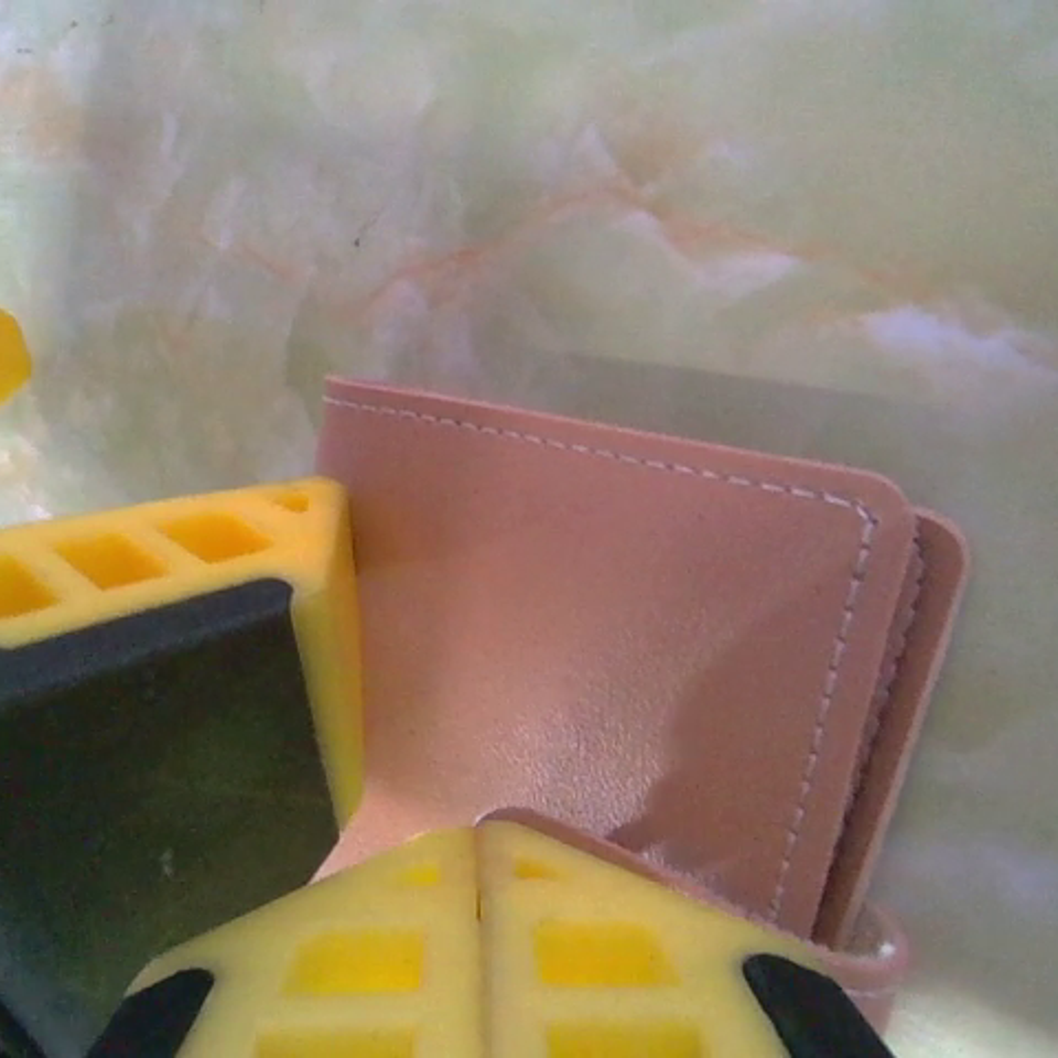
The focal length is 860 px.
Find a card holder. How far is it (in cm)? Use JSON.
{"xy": [666, 644], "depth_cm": 9.0}
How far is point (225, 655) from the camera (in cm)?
7.1
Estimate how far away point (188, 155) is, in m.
0.142
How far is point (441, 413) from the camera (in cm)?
10.5
